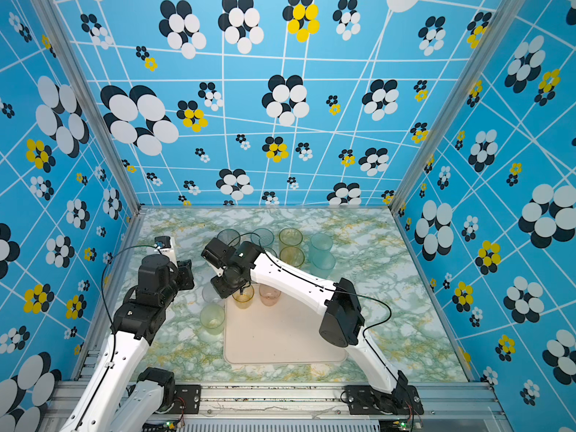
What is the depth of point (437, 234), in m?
0.995
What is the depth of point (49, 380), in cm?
76.9
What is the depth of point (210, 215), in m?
1.204
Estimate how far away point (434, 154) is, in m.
1.009
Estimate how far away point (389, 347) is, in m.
0.845
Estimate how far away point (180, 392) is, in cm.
75.9
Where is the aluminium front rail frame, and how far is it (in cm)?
(229, 411), 73.9 cm
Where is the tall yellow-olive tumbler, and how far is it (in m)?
(289, 234), 0.976 m
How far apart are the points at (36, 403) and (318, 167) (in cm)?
118.4
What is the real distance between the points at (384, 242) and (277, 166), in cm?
54.2
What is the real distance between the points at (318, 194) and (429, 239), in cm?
47.1
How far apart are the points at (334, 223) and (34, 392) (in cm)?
113.6
